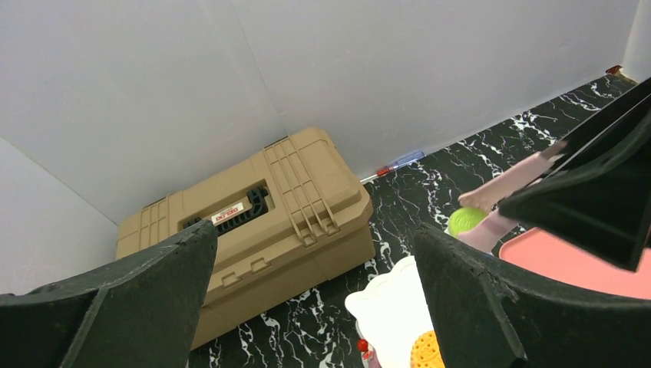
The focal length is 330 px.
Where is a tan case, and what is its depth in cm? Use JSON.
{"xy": [290, 248], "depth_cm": 49.6}
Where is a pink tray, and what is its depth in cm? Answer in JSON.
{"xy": [539, 252], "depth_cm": 55.6}
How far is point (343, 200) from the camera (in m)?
0.497
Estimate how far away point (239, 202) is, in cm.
57.1
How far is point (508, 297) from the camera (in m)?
0.076
